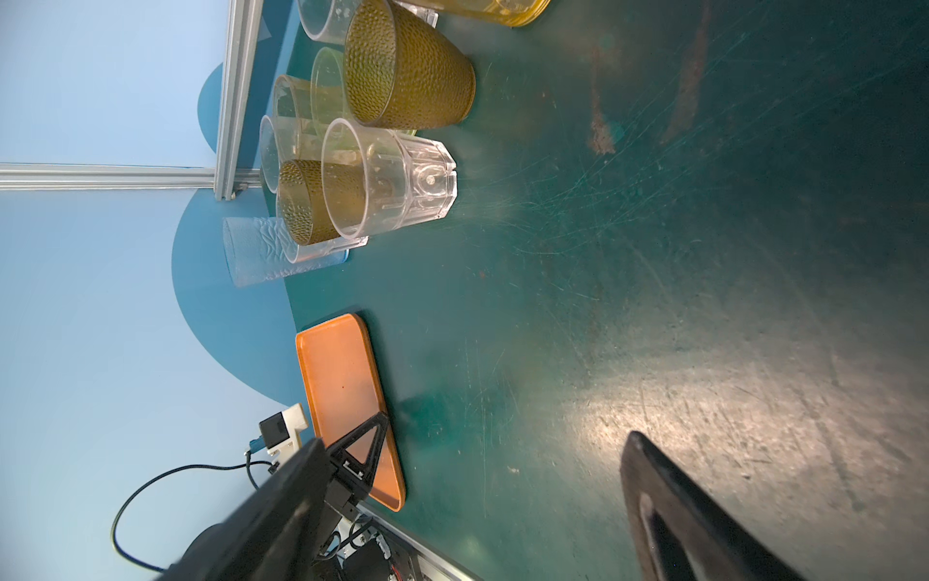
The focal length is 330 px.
**Question:** How far sideways must you move the gripper to be aligned with the amber tumbler @ x=408, y=71?
**Answer:** left 3.3 cm

**Question:** How much more forward travel do the fingers need to be level with the amber tumbler @ x=408, y=71?
**Answer:** about 16.8 cm

